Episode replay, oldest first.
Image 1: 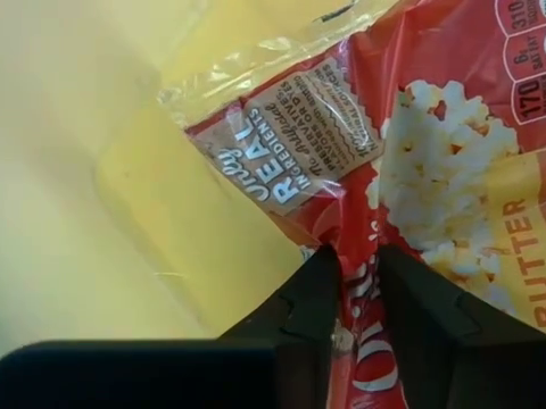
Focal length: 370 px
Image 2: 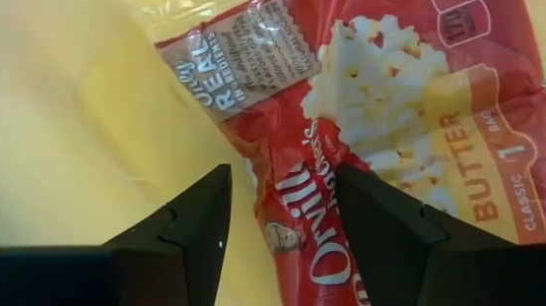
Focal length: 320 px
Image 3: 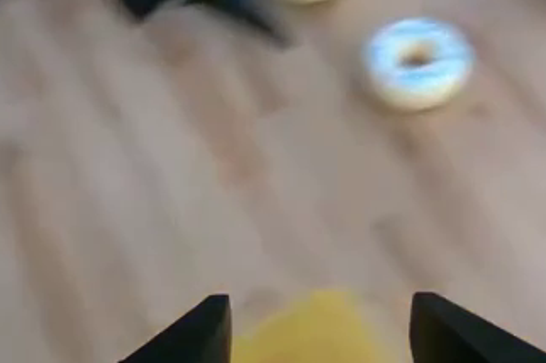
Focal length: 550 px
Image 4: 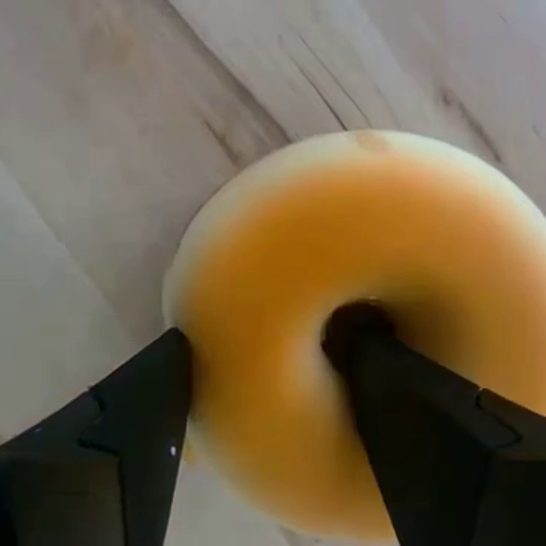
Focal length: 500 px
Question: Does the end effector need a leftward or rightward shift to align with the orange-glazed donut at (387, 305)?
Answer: right

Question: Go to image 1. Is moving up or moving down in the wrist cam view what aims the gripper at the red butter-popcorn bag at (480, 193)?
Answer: up

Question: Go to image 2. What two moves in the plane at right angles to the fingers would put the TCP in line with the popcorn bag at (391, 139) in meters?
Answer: 0.030 right, then 0.017 up

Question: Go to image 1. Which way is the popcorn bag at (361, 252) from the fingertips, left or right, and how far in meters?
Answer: 0.003 left

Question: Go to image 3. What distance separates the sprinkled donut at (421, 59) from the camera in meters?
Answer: 0.455

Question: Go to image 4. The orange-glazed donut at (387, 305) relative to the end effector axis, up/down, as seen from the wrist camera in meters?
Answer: 0.016 up

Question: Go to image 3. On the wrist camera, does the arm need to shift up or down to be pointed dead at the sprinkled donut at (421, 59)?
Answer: up

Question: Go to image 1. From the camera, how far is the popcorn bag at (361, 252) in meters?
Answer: 0.091

